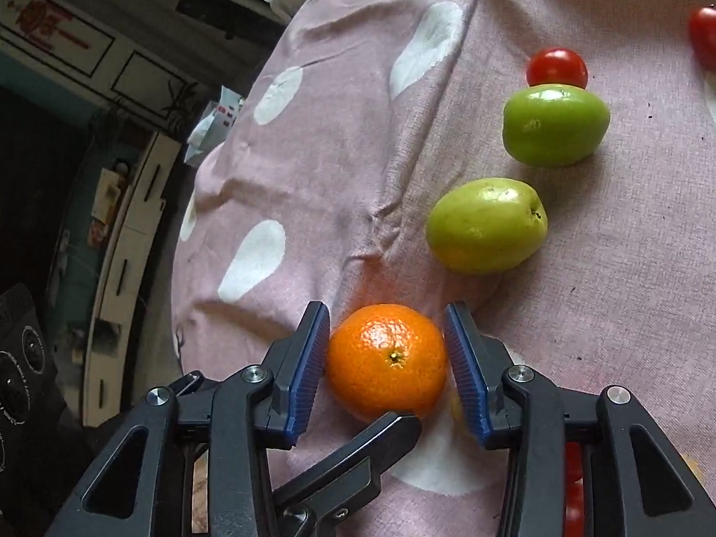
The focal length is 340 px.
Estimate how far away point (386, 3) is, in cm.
23.7
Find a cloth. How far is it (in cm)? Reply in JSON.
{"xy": [678, 278], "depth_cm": 8.3}
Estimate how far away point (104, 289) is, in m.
1.40
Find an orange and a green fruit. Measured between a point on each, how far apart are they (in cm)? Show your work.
Orange: at (387, 358), depth ≈ 10.3 cm
Green fruit: at (488, 224), depth ≈ 10.5 cm
Gap across the image ≈ 5.4 cm
Depth gap = 10.5 - 10.3 = 0.2 cm
Straight-line distance = √(gap across the image² + depth gap²) = √(5.4² + 0.2²) = 5.4 cm
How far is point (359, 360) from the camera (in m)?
0.10
